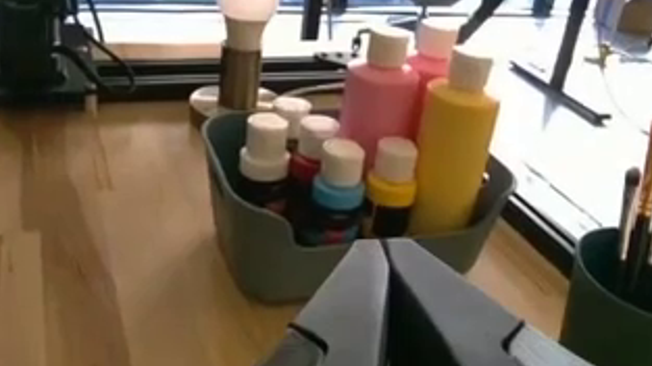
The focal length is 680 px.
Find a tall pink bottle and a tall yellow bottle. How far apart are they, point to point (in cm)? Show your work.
Tall pink bottle: pixel (380, 86), depth ≈ 44.3 cm
Tall yellow bottle: pixel (457, 125), depth ≈ 43.2 cm
Difference in the image plane ≈ 5.5 cm
Depth difference = 44.3 - 43.2 = 1.1 cm
Distance = √(difference in the image plane² + depth difference²) = √(5.5² + 1.1²) = 5.6 cm
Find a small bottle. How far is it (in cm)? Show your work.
Position in the image: (338, 186)
Edges: (325, 243), (353, 143)
Apparent span = √((353 - 325)² + (243 - 143)²) = 104 px
Actual span ≈ 6.8 cm
Depth = focal length · actual span / apparent span = 680 · 6.8 / 104 = 44.5 cm
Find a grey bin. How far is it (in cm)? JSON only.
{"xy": [278, 269], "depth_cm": 41.8}
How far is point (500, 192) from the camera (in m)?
0.471
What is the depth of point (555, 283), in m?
0.500
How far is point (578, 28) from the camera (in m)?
3.231
